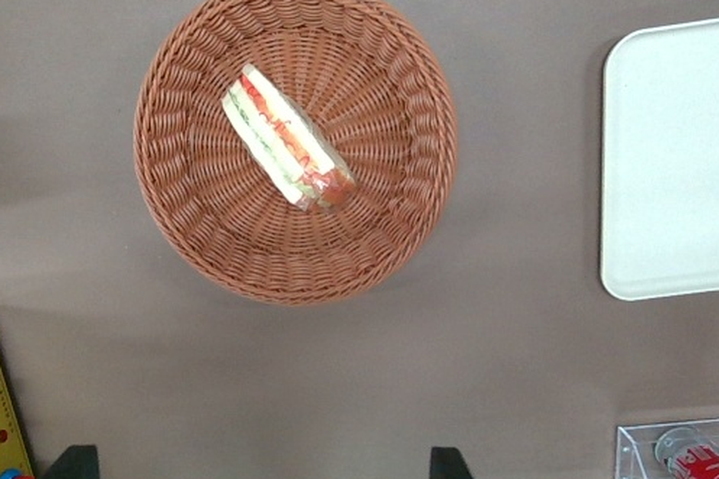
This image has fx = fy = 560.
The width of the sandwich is 5.5 centimetres.
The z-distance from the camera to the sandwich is 46.0 centimetres.
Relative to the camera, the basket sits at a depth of 55.2 centimetres.
